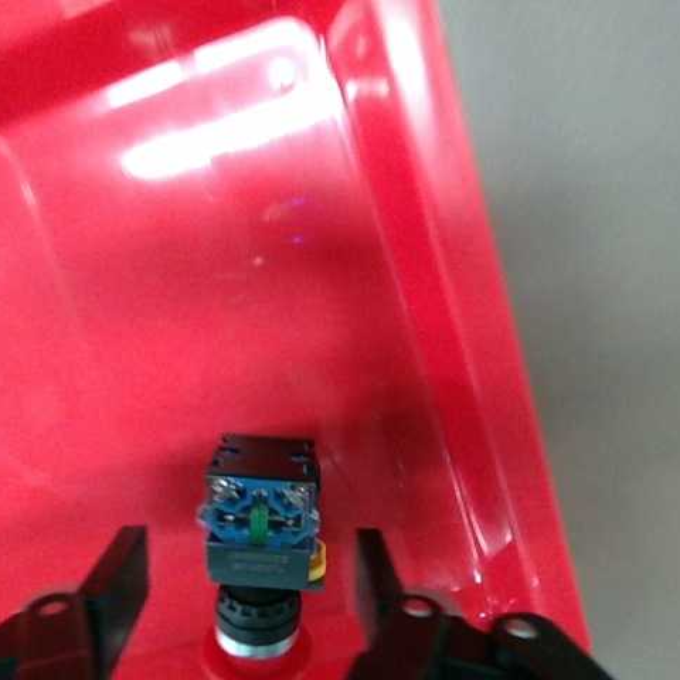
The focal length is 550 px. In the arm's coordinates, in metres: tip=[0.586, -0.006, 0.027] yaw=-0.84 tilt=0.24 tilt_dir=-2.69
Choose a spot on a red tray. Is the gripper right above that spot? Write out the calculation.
Red tray: at (133, 230)
Spot straight below the gripper: (250, 553)
Offset right in the image ≈ -0.037 m
Offset up in the image ≈ 0.092 m
Image right, in the arm's axes = (cos(yaw), sin(yaw)) = (cos(-0.84), sin(-0.84)) = (0.667, -0.745)
Image up, in the arm's axes = (-sin(yaw), cos(yaw)) = (0.745, 0.667)
Move = offset right * image right + offset up * image up = -0.037 * (0.667, -0.745) + 0.092 * (0.745, 0.667) = (0.044, 0.089) m
Target = tip + move = (0.586, -0.006) + (0.044, 0.089) = (0.630, 0.083) m
Distance to move = sqrt(0.044^2 + 0.089^2) = 0.099 m
Lined up (within 0.02 m)? 0.099 >= 0.02, so no
